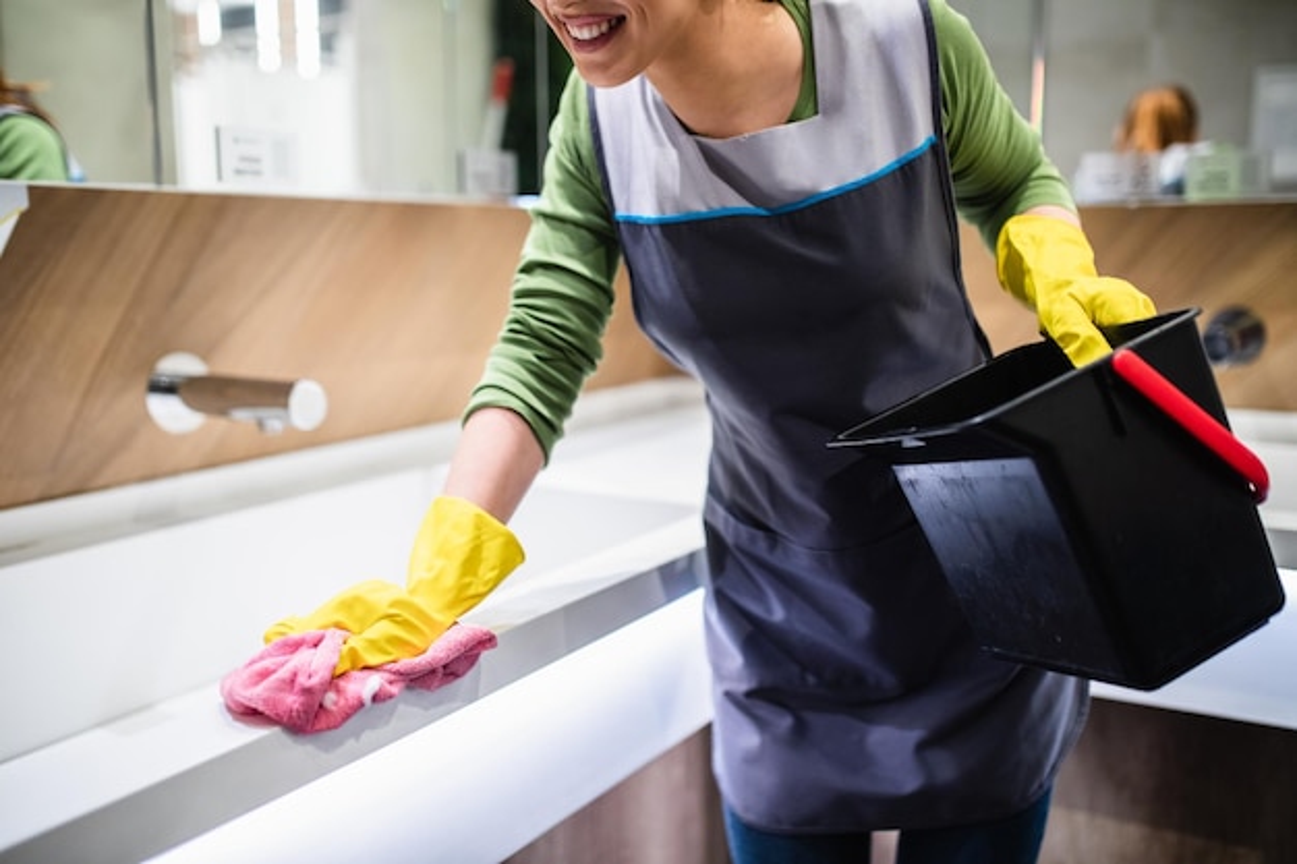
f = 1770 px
(1) depth of the wall-mounted tap at (228, 398)
Measure in metres. Number only.
Solution: 1.92
(2) Compute the norm of the vector from the yellow rubber glove at (427, 589) to the wall-mounted tap at (228, 398). Measure in metres. Number only.
Solution: 0.53
(3) Please tell me the depth of the yellow rubber glove at (427, 589) as seen from the camera. Measure in metres. Number only.
Solution: 1.49
